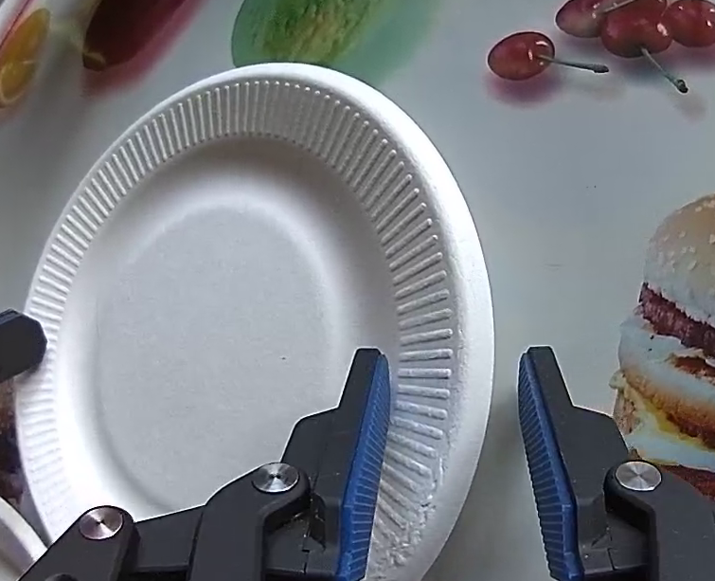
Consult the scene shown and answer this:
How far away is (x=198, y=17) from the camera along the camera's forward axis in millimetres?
224

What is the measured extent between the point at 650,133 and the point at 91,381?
0.623ft

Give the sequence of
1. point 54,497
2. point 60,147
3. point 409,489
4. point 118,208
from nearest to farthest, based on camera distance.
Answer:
point 409,489
point 54,497
point 118,208
point 60,147

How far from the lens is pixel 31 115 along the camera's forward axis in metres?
0.27

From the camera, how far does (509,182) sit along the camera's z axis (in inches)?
5.67

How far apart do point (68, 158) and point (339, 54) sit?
0.14m

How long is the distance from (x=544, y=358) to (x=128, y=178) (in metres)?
0.15

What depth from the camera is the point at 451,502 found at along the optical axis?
11.4cm

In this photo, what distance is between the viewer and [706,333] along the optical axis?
113 millimetres

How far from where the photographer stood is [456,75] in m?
0.16

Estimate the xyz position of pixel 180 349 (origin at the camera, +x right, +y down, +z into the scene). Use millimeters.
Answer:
(-54, 19, 171)

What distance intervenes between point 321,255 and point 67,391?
0.11m

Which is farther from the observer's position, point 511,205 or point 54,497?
point 54,497

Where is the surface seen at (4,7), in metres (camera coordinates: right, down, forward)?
(-0.315, -0.223, 0.390)

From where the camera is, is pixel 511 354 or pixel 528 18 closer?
pixel 511 354

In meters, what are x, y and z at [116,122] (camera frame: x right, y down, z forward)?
(-0.105, -0.068, 0.228)

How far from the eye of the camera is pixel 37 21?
1.013 ft

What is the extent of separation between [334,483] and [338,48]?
14.8 cm

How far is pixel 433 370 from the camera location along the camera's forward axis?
0.12 meters

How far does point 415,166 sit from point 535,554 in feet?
0.31

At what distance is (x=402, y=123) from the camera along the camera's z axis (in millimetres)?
140

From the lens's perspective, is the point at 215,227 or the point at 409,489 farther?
the point at 215,227

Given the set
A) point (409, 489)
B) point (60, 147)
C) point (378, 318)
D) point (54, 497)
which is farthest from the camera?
point (60, 147)
